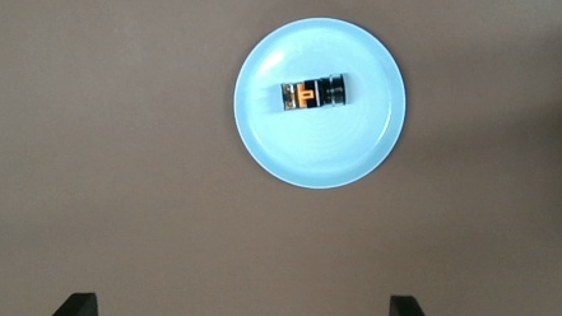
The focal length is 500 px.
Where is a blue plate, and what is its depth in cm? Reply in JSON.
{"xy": [284, 143], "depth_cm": 55.6}
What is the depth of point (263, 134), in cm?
55.6
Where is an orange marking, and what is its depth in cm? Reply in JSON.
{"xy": [301, 96], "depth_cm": 51.9}
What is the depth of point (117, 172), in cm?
59.2
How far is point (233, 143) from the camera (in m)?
0.571
